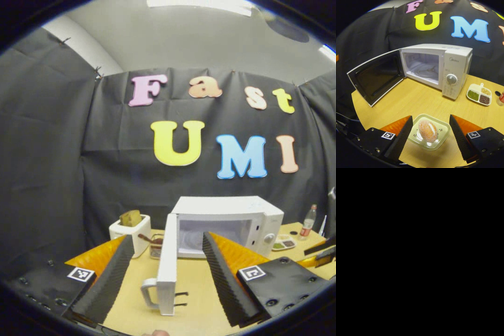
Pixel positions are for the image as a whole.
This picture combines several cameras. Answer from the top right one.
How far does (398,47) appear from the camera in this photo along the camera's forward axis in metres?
0.849

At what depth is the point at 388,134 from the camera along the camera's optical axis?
6.6cm

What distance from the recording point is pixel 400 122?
0.109m

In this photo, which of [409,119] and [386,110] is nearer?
[409,119]

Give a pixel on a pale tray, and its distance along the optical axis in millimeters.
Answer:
[443,129], 215 millimeters

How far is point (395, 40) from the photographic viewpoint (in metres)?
0.802

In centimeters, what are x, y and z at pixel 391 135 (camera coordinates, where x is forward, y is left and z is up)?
(6.4, 3.8, -6.9)

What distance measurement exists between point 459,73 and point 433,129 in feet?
0.731

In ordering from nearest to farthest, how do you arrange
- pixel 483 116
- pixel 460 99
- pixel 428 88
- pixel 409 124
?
1. pixel 409 124
2. pixel 483 116
3. pixel 460 99
4. pixel 428 88

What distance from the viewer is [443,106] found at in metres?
0.306

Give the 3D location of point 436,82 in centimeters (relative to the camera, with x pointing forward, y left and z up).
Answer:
(38.6, -8.7, 0.8)

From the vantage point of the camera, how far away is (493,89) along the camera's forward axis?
0.309 m

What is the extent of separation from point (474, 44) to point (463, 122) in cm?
61.9

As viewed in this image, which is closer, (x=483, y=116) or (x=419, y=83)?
(x=483, y=116)

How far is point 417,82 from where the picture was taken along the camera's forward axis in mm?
482

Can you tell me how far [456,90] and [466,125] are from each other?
0.214m

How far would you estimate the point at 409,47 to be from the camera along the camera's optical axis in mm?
369

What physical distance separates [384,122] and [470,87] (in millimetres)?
499
